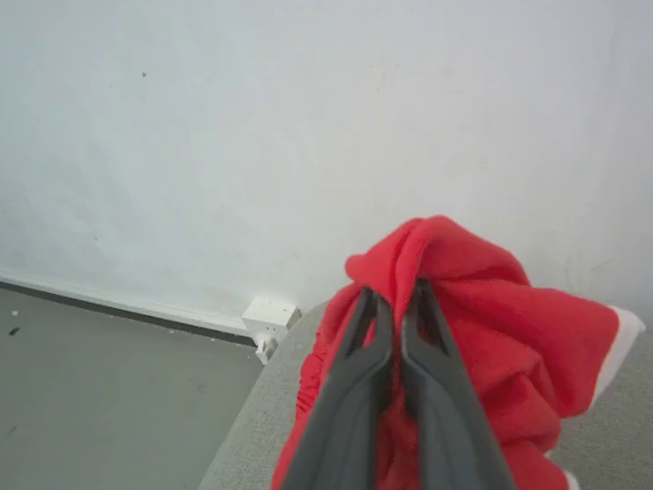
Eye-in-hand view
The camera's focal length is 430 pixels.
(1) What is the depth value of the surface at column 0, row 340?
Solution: ~123.0 cm
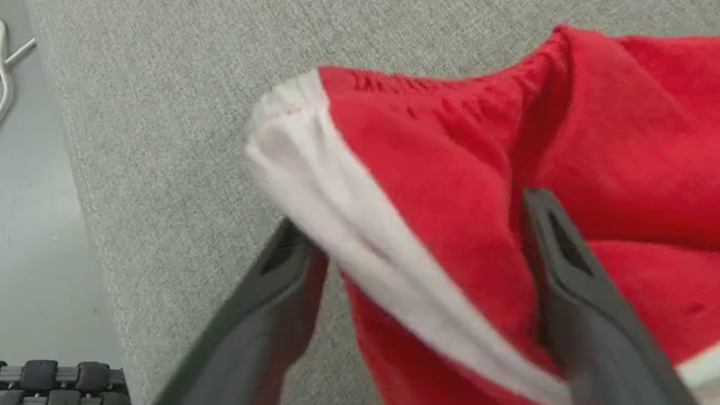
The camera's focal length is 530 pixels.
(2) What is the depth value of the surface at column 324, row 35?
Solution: ~23.3 cm
